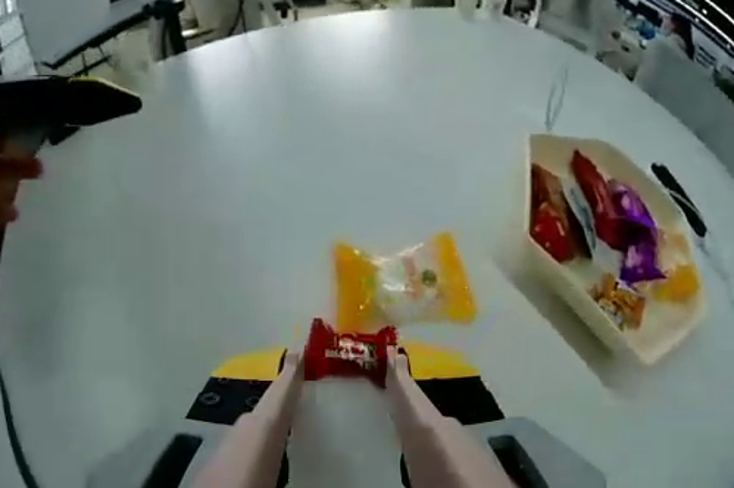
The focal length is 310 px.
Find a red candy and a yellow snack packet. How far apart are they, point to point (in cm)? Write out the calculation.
Red candy: at (355, 353), depth ~ 13.2 cm
Yellow snack packet: at (417, 284), depth ~ 15.2 cm
Offset across the image ~ 4.2 cm
Depth offset = 15.2 - 13.2 = 2.0 cm
Distance = sqrt(offset across the image**2 + depth offset**2) = sqrt(4.2**2 + 2.0**2) = 4.7 cm
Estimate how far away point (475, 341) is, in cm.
14.5
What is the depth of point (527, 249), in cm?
16.2
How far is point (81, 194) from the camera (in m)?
0.216
